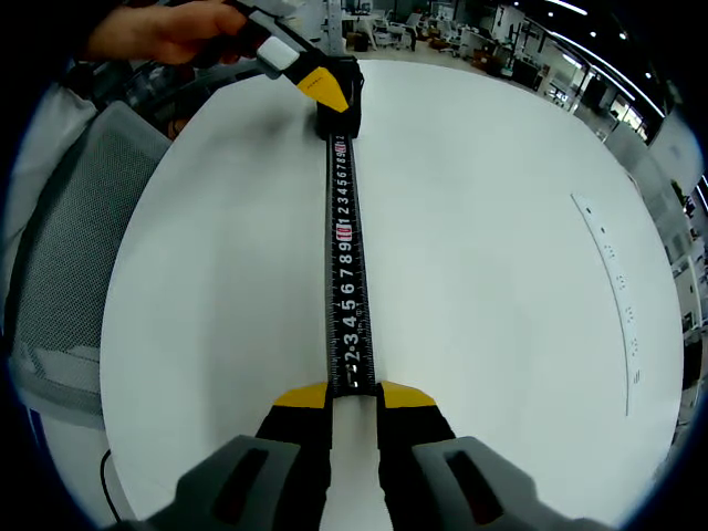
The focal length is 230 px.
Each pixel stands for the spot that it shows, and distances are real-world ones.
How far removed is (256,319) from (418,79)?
1.511 feet

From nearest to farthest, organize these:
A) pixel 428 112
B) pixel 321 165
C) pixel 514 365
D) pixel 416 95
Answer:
pixel 514 365 < pixel 321 165 < pixel 428 112 < pixel 416 95

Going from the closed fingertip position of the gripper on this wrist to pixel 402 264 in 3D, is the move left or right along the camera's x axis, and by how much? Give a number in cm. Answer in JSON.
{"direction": "right", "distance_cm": 2.6}

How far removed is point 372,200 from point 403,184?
0.112ft

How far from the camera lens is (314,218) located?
6.82 inches

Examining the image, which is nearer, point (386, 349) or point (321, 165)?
point (386, 349)

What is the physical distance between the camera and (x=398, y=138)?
217 mm

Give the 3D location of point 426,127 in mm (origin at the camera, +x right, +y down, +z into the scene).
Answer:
(81, -172, 230)

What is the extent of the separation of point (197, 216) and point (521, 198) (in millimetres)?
319

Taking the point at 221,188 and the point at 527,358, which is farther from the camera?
the point at 221,188

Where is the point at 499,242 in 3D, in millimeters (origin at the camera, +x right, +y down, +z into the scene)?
(115, -25, 166)

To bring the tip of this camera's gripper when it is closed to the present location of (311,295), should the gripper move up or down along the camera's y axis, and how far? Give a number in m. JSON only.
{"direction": "up", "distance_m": 0.048}

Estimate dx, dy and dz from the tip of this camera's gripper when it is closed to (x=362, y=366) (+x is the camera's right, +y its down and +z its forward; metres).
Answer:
(-0.002, -0.014, -0.011)

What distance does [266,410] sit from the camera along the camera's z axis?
0.388 ft

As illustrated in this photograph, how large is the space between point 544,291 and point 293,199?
22.3 cm

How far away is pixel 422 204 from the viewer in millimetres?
179

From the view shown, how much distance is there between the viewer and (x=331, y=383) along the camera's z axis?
0.356 feet

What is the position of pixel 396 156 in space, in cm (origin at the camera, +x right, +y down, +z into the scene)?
(3.7, -11.3, 20.4)

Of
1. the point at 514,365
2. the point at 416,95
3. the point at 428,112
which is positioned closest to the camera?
the point at 514,365

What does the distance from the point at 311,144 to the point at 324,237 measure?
0.122 meters

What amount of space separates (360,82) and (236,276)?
0.659 feet

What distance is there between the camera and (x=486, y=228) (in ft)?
0.561

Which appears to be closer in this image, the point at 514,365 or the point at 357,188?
the point at 514,365

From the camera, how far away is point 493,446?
4.14 inches

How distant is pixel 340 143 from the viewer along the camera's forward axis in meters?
0.196

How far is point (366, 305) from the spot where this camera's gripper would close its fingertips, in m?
0.044

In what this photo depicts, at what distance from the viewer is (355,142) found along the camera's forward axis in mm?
213
